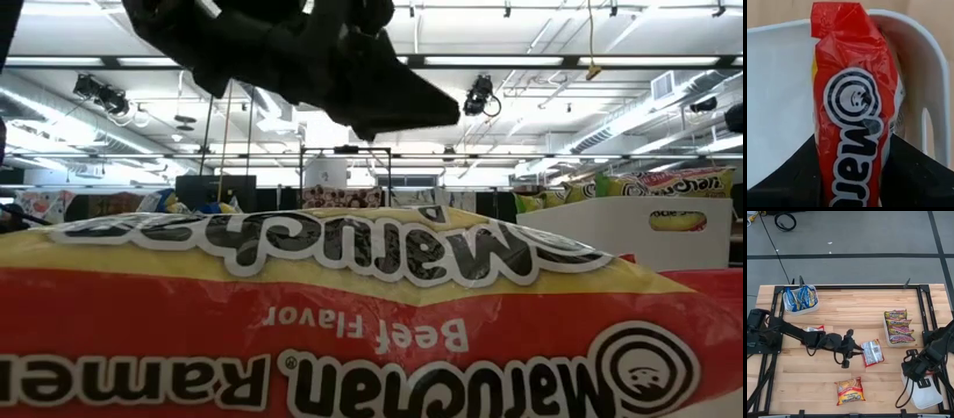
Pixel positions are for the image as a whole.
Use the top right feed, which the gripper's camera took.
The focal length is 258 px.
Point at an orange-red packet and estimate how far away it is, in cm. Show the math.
Location: (850, 98)
Opposite edges: (814, 117), (896, 115)
Span in pixels = √((896 - 814)² + (117 - 115)²) = 82 px
Real span ≈ 2.1 cm
Depth = focal length × real span / span in pixels = 258 × 2.1 / 82 = 6.6 cm
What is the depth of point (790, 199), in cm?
4.1
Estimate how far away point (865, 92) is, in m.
0.06
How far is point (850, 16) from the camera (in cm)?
6.8
